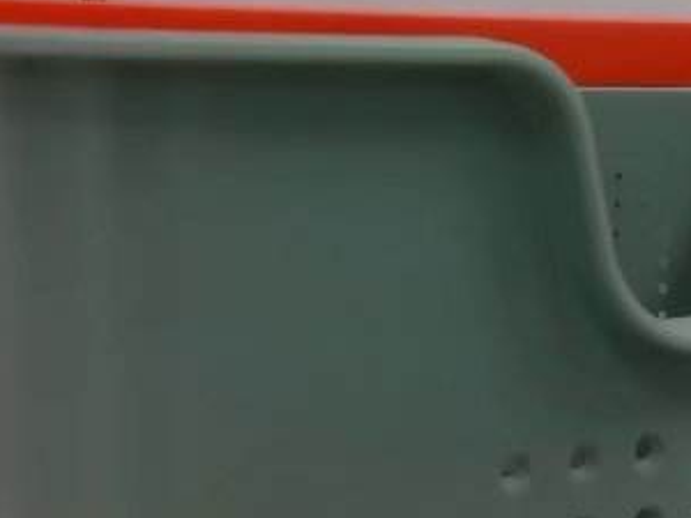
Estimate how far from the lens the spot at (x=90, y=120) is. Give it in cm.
14.9 centimetres

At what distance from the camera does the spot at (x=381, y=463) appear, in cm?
17.0 centimetres

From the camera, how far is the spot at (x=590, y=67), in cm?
47.4 centimetres

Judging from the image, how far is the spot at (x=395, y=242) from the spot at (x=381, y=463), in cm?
2.7 centimetres

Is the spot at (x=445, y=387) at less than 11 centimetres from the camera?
No

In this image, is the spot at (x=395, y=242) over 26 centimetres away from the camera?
No

